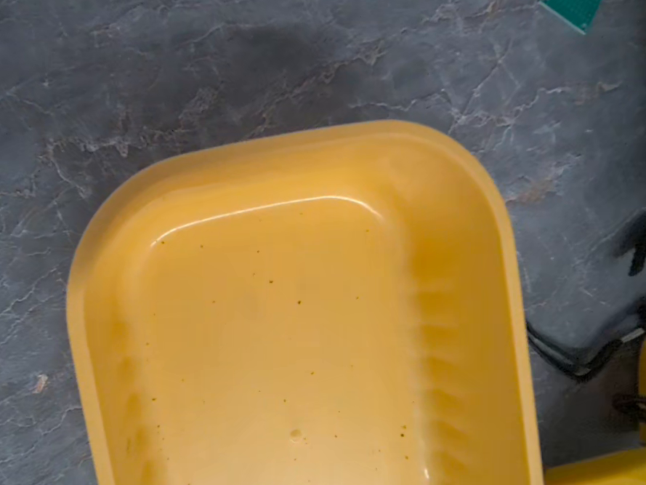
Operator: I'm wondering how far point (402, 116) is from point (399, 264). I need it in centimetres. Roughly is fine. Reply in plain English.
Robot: 7 cm
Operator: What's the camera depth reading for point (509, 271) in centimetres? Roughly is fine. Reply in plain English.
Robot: Its depth is about 20 cm.
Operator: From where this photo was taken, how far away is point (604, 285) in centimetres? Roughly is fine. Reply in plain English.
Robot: Roughly 30 cm from the viewpoint.
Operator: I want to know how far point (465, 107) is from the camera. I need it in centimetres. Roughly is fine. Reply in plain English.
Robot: Point (465, 107) sits about 27 cm away.
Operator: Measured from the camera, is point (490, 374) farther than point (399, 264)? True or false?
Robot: False
